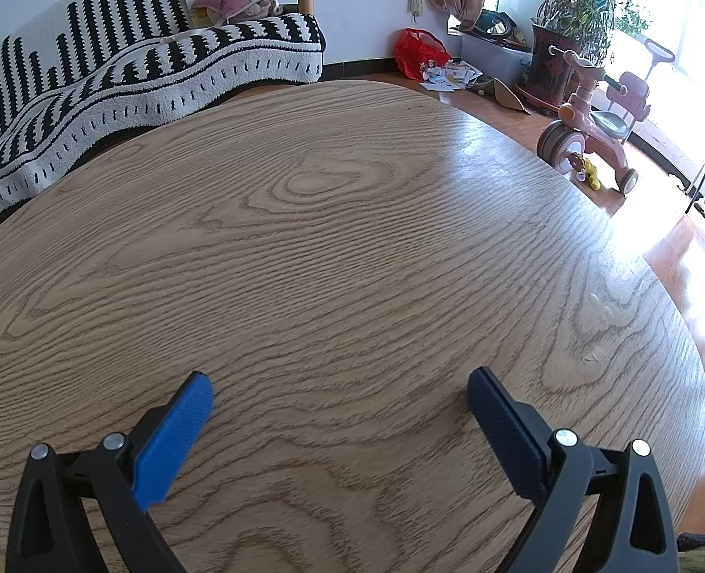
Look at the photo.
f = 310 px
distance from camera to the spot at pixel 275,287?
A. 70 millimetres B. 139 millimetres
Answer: B
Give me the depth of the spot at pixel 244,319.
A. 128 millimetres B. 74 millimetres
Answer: A
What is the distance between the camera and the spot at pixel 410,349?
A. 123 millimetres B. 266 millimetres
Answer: A
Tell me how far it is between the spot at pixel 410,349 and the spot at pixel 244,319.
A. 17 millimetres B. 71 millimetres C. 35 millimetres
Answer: B
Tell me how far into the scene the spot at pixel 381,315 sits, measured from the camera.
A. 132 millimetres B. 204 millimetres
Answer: A
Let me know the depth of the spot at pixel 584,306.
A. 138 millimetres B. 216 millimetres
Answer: A
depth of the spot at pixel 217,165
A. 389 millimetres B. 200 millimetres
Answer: B
